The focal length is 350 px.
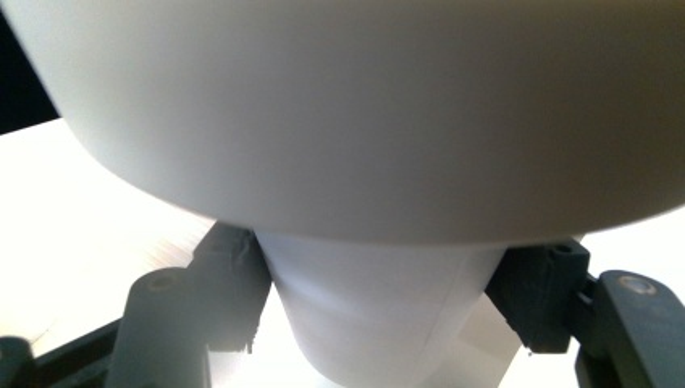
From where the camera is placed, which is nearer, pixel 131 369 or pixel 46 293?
pixel 131 369

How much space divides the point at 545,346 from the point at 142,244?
0.886 feet

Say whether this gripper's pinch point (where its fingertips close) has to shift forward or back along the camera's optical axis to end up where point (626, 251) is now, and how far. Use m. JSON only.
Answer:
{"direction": "forward", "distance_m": 0.158}

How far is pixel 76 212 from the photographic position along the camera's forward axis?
0.966 feet

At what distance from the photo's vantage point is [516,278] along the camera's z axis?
8.4 cm

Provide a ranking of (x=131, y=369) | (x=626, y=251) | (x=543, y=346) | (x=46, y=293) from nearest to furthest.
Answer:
(x=131, y=369), (x=543, y=346), (x=46, y=293), (x=626, y=251)

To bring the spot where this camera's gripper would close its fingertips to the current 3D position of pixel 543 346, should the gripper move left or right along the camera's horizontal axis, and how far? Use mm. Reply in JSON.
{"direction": "right", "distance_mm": 36}

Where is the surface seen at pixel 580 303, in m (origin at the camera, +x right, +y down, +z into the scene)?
(0.048, 0.022, 0.070)

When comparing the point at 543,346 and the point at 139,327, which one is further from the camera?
the point at 543,346

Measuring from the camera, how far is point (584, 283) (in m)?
0.072

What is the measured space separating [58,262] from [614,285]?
31.3 cm

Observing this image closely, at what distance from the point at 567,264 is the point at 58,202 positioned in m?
0.376

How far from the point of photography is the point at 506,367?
183 mm

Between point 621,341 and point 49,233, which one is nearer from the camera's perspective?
point 621,341

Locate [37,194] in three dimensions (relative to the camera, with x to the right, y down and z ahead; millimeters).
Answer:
(-274, 1, 314)

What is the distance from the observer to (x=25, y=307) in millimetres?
217

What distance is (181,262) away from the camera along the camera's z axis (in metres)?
0.249

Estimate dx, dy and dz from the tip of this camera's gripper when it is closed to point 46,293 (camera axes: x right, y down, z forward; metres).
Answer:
(-0.201, 0.058, 0.114)

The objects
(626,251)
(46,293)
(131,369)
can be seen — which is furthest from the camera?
(626,251)

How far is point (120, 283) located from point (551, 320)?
252 millimetres

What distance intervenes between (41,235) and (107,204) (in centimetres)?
5.0

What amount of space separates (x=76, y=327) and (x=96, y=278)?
0.038m

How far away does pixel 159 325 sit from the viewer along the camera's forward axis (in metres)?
0.056

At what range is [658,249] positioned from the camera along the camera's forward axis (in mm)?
272

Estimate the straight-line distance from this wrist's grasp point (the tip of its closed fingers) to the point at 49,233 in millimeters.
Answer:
289

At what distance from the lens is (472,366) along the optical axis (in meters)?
0.178

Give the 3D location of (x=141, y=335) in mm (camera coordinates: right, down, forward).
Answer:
(-31, 22, 54)
